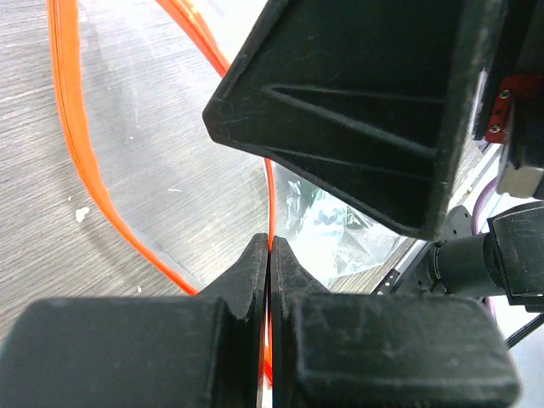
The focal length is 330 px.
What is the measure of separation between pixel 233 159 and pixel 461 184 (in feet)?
1.122

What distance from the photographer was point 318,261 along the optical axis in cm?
29.8

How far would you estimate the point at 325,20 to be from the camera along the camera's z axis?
0.067 metres

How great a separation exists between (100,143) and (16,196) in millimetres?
63

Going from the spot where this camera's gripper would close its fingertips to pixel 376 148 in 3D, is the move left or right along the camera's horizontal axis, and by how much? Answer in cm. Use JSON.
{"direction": "right", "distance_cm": 2.8}

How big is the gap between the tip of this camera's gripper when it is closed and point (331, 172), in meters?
0.065

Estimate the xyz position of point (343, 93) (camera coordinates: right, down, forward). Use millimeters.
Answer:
(16, -26, 76)

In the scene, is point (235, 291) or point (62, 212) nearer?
point (235, 291)

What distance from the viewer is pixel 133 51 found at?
274 mm

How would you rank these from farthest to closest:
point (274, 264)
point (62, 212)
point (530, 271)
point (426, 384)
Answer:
point (530, 271)
point (62, 212)
point (274, 264)
point (426, 384)

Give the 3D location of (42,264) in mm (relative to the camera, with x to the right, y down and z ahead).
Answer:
(-140, 36, 200)

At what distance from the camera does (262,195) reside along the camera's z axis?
29.3 centimetres

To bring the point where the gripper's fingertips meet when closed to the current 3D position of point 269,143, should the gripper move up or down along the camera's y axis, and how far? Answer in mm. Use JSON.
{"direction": "up", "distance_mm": 36}

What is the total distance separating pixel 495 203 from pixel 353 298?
53.1cm

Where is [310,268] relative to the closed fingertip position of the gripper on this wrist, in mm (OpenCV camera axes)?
(36, 38, 143)

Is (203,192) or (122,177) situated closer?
(122,177)

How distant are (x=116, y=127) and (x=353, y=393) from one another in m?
0.262

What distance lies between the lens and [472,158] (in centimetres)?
49.5

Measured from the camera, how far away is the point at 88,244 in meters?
0.216

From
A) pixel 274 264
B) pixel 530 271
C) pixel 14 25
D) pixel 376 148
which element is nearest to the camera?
pixel 376 148

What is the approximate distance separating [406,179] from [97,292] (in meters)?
0.203

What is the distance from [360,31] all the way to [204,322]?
0.200 feet

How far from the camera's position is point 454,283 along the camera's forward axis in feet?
1.112

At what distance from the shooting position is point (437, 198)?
0.237 ft

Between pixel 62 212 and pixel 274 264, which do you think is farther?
pixel 62 212

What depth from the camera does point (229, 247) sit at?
263mm

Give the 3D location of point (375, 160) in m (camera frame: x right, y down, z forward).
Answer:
(0.026, -0.011, 0.084)
